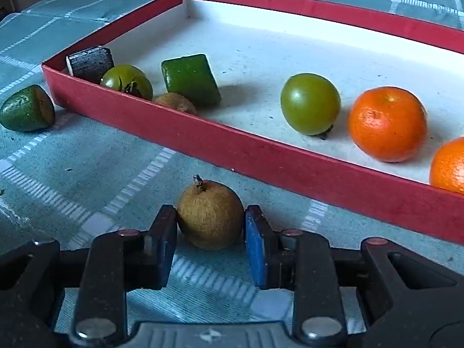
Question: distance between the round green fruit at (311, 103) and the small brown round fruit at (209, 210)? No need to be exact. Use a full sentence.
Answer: The segment joining the round green fruit at (311, 103) and the small brown round fruit at (209, 210) has a length of 10 cm.

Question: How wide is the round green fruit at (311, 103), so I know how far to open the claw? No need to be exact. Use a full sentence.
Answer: From the image, the width of the round green fruit at (311, 103) is estimated at 4 cm.

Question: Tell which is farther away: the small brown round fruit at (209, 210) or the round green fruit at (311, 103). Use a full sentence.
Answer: From the camera's viewpoint, the farther of the small brown round fruit at (209, 210) and the round green fruit at (311, 103) is the round green fruit.

